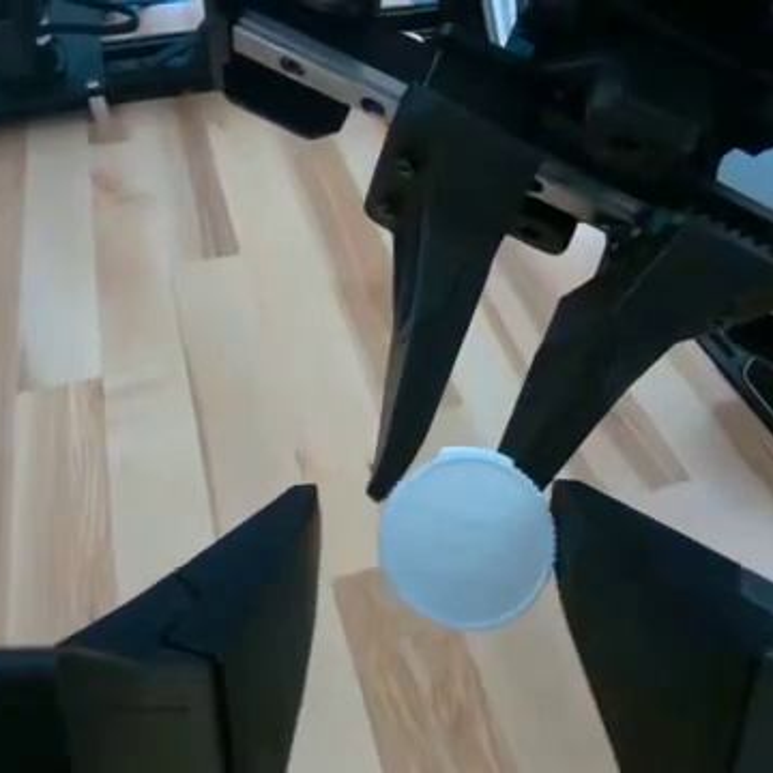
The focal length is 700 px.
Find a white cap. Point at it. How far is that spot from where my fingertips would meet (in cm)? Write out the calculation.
Where the fingertips would meet: at (434, 514), depth ≈ 11.0 cm
White cap: at (464, 512), depth ≈ 10.9 cm
Ahead = object depth − fingertip depth = 10.9 − 11.0 = -0.1 cm
Right of the fingertips ≈ 0.5 cm
Down from the fingertips ≈ 0.0 cm
Straight-line distance = √(ahead² + right² + down²) = √((-0.1)² + 0.5² + 0.0²) = 0.5 cm
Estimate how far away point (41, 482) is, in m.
0.326
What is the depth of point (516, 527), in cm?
10.8
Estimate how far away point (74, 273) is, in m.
0.420
